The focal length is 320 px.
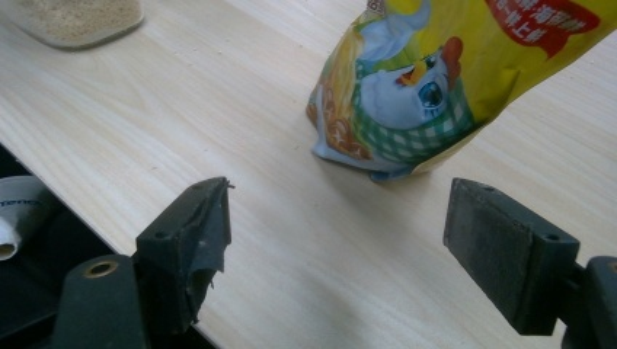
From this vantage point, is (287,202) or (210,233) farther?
(287,202)

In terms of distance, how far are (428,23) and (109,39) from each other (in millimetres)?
207

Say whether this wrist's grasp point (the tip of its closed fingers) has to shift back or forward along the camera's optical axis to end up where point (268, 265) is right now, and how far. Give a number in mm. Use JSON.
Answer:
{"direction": "forward", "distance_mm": 32}

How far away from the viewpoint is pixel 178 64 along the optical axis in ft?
0.693

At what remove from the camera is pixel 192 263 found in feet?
0.234

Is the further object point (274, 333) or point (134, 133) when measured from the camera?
point (134, 133)

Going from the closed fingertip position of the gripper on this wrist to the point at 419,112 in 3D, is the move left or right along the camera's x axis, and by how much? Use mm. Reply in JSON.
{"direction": "right", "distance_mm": 34}

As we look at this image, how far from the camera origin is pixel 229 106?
0.197 metres

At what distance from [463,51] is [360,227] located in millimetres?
95

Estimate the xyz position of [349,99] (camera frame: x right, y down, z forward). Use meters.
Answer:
(0.020, -0.036, 0.149)

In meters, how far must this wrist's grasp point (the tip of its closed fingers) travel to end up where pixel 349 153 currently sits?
0.053

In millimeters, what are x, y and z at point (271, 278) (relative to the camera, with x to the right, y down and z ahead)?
(-16, 46, 141)

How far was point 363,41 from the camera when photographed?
152mm

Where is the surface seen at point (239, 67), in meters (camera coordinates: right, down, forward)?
(-0.047, -0.075, 0.219)

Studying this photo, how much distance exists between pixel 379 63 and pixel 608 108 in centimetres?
25.4

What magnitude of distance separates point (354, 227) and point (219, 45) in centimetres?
16.5

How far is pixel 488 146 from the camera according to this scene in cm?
21.6

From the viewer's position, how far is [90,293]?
5.7 cm

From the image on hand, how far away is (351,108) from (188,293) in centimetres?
10.8

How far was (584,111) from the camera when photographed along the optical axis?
25.6cm

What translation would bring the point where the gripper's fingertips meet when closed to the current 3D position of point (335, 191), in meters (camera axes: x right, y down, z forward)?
(0.007, 0.000, 0.062)

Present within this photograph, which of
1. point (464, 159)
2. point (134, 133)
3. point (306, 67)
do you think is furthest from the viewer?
point (306, 67)

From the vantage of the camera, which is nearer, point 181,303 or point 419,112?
point 181,303

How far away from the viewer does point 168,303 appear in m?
0.068

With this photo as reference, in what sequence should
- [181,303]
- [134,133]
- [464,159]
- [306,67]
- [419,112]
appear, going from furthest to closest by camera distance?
[306,67] → [464,159] → [134,133] → [419,112] → [181,303]

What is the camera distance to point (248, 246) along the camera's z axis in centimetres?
14.8

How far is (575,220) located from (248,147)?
0.202m
